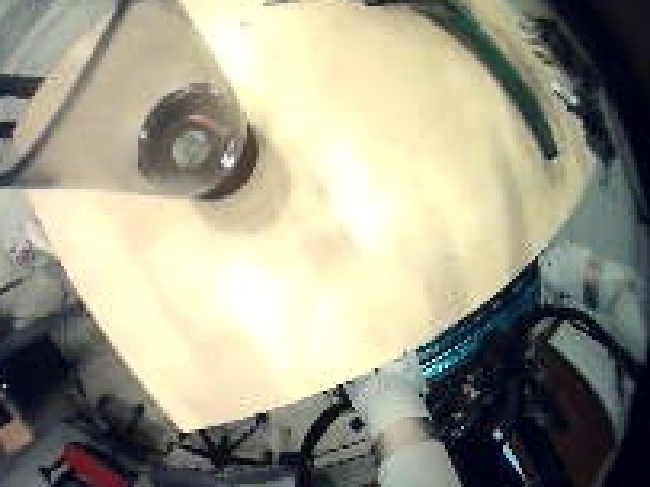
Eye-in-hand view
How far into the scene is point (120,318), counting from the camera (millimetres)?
271 mm
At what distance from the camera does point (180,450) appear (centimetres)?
108.2 cm
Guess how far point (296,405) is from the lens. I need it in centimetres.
117.2 cm
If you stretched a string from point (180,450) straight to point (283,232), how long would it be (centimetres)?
187.5 cm
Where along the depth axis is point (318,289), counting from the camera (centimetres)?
31.4 cm
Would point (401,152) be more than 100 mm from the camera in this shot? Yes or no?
yes
